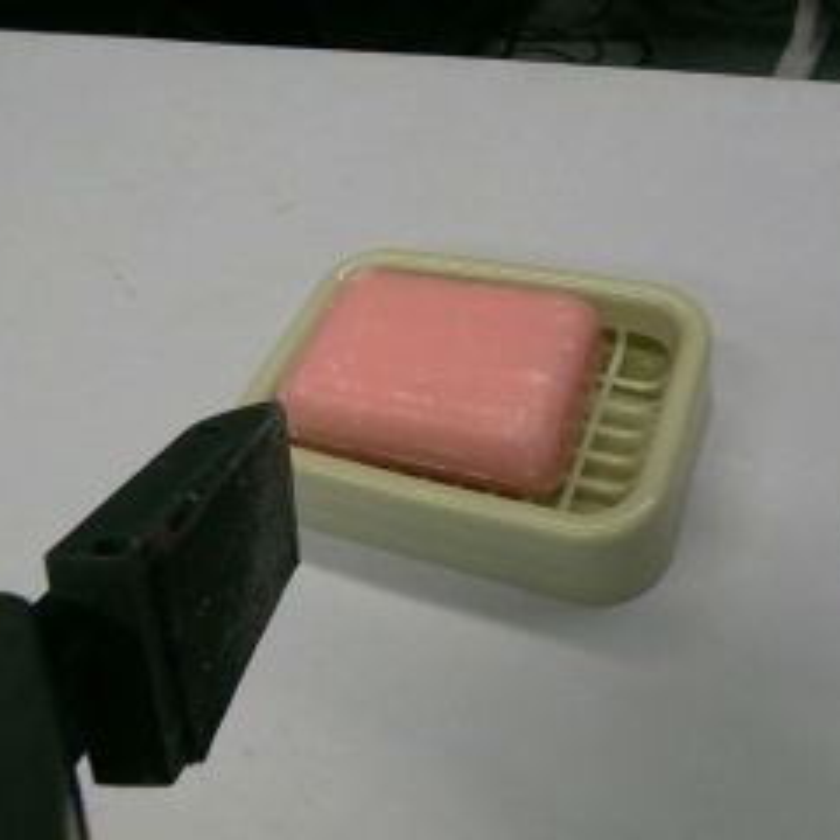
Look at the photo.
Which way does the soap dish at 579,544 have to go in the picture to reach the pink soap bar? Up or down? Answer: Up
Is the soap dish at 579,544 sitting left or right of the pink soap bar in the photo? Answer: Right
